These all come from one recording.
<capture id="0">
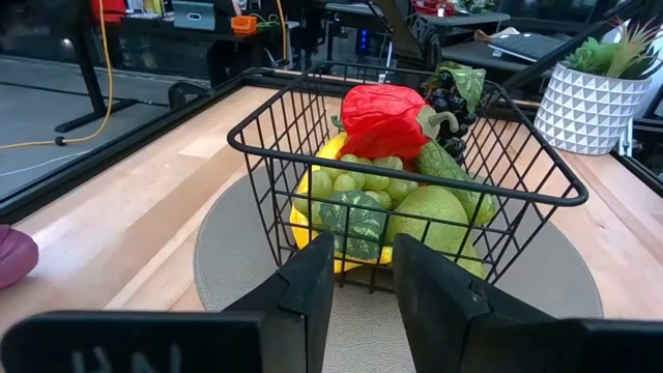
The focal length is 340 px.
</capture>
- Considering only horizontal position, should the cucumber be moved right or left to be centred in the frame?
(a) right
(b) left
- (b) left
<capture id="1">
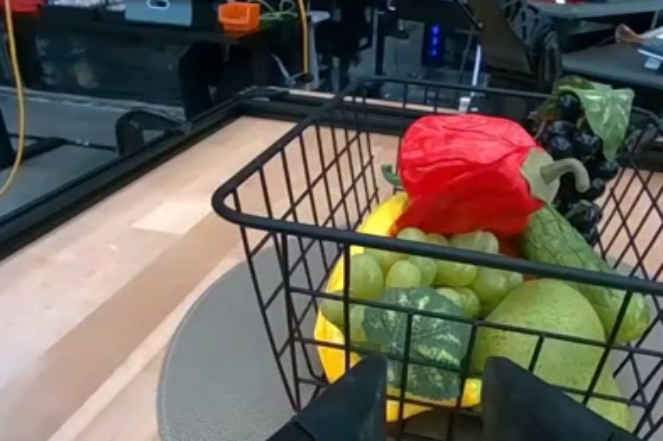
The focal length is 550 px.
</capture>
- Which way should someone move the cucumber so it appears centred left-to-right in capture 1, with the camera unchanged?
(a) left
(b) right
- (a) left
